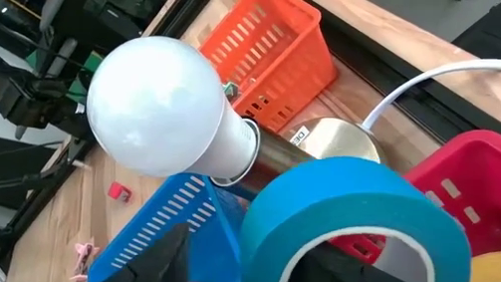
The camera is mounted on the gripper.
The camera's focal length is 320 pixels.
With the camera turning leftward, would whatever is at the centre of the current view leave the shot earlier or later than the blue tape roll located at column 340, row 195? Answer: later
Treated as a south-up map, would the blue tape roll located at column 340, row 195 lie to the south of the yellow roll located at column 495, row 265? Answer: yes
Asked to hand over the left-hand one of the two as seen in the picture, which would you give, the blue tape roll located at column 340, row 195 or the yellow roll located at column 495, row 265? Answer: the blue tape roll
